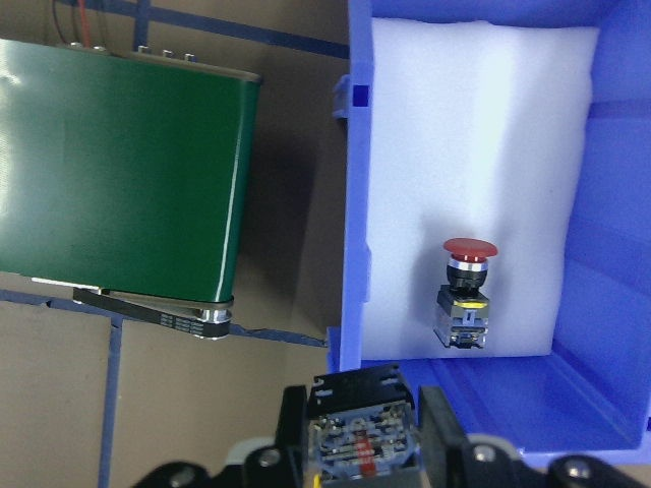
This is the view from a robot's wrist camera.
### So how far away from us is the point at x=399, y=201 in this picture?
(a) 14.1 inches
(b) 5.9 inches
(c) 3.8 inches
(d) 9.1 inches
(a) 14.1 inches

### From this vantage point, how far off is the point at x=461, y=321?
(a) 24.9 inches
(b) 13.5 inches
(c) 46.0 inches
(b) 13.5 inches

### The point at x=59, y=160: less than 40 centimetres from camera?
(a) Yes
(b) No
(a) Yes

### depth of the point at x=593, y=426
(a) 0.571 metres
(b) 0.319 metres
(b) 0.319 metres

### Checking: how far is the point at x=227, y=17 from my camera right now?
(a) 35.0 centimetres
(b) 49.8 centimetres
(a) 35.0 centimetres

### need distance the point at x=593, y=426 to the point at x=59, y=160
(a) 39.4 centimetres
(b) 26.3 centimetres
(a) 39.4 centimetres

